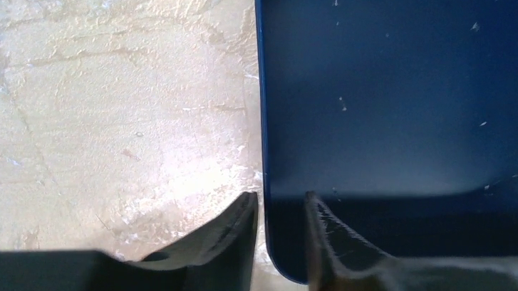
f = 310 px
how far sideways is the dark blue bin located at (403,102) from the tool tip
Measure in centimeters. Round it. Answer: 8 cm to the right
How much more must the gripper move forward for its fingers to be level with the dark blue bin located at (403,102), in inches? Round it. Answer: approx. 3 in
